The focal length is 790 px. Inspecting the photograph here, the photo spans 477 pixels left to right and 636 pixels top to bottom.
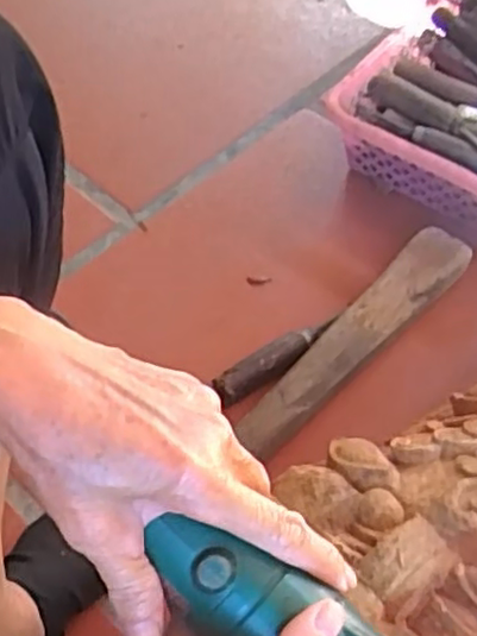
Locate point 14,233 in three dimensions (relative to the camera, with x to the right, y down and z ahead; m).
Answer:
(-0.103, -0.038, 0.366)

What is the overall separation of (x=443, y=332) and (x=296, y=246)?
6.56 inches

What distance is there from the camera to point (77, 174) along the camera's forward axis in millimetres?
872

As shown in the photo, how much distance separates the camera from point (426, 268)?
71.1 centimetres

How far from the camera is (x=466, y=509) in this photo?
401mm

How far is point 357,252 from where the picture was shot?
31.09 inches

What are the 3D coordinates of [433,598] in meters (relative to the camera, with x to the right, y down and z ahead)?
(0.095, 0.137, 0.374)

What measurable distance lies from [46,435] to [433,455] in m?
0.247

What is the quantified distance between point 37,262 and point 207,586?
6.92 inches

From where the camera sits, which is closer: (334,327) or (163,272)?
(334,327)

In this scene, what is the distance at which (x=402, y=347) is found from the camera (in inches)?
30.19

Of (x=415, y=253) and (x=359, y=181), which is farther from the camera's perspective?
(x=359, y=181)

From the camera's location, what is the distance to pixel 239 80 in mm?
949

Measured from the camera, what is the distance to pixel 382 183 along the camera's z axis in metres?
0.819

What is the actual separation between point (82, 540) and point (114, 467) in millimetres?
32

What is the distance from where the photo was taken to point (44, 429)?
277 millimetres

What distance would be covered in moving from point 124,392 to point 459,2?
0.714m

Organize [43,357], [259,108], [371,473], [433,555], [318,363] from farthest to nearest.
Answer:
[259,108] → [318,363] → [371,473] → [433,555] → [43,357]

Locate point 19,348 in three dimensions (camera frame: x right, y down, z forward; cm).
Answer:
(-8.0, 1.2, 28.7)

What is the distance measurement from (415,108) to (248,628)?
2.019 feet

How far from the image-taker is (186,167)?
0.864m

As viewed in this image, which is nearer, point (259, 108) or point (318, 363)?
point (318, 363)

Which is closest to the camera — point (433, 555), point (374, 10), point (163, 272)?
point (433, 555)
